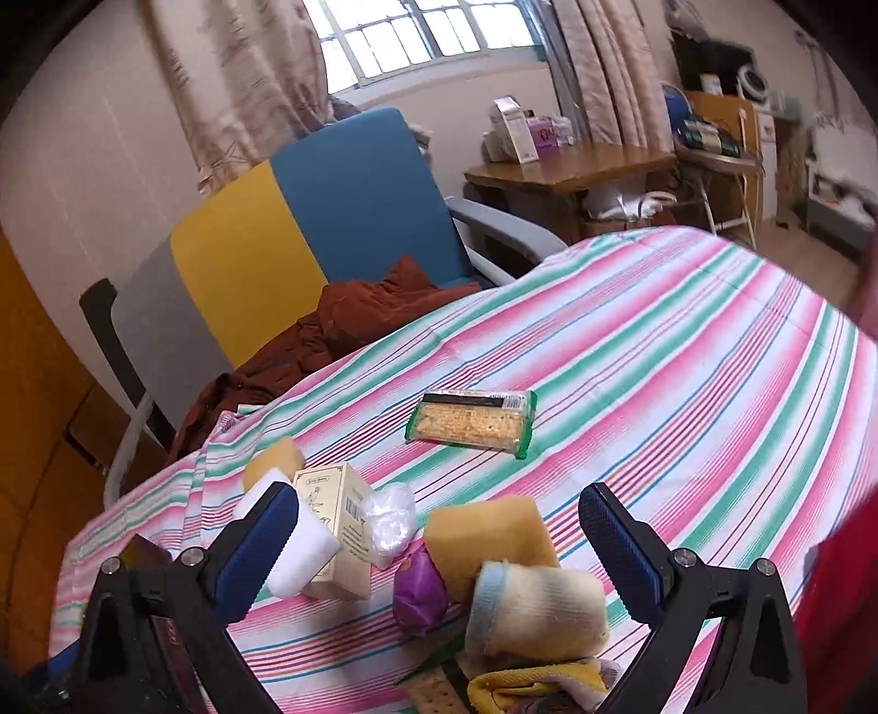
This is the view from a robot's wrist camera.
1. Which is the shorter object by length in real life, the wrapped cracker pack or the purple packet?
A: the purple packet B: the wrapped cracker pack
A: the purple packet
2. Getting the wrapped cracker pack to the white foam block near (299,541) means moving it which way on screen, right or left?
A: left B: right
A: left
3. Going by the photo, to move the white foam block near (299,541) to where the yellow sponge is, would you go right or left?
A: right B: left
A: right
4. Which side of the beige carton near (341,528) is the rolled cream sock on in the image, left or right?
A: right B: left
A: right
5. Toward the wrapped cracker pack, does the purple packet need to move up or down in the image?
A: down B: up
B: up
